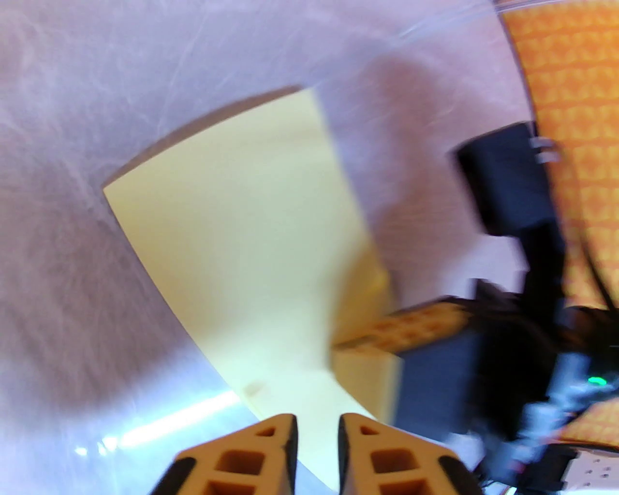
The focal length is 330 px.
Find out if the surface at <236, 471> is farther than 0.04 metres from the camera yes
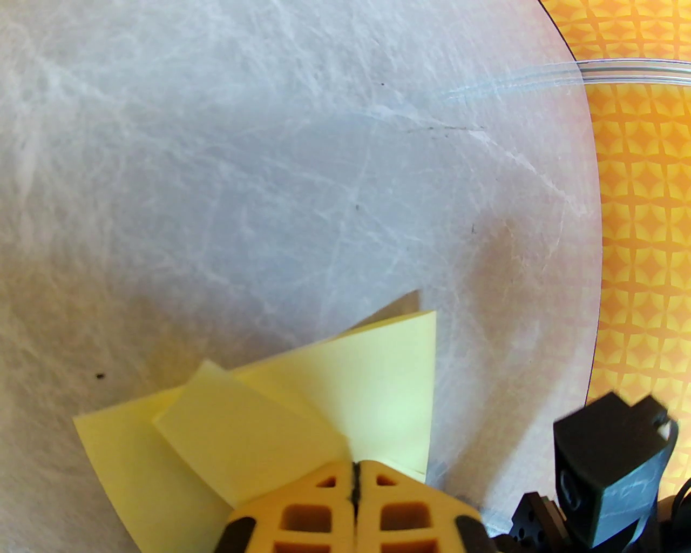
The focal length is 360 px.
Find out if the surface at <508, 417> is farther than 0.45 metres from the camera no
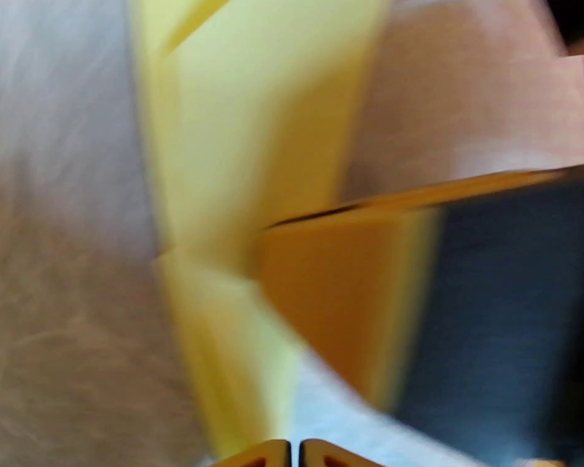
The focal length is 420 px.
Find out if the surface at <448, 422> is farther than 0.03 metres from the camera yes
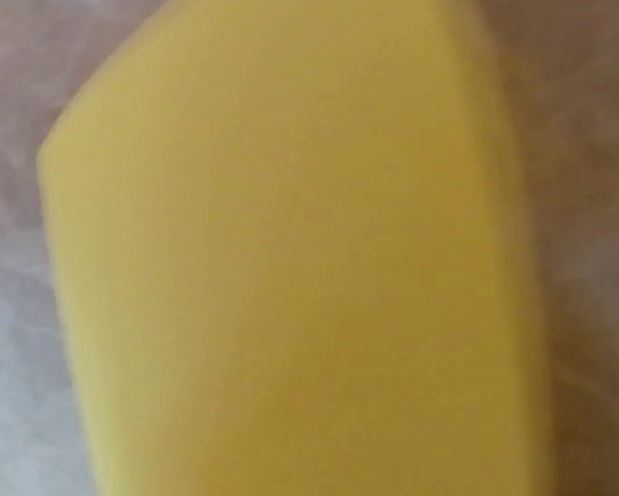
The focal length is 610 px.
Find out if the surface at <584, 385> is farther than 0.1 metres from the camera no
